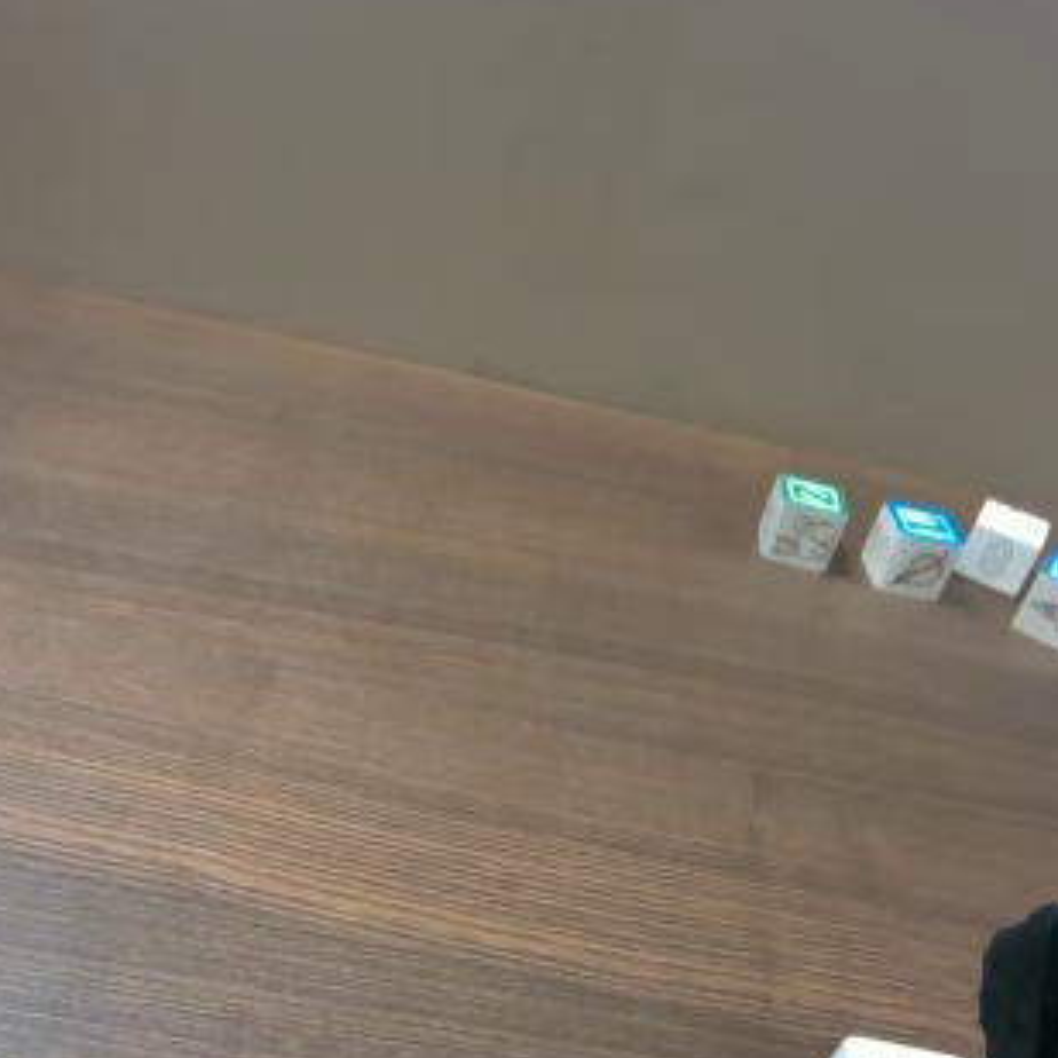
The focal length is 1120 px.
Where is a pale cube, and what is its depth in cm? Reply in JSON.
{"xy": [912, 541], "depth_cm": 48.7}
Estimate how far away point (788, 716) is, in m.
0.41
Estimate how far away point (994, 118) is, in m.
0.53
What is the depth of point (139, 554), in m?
0.41
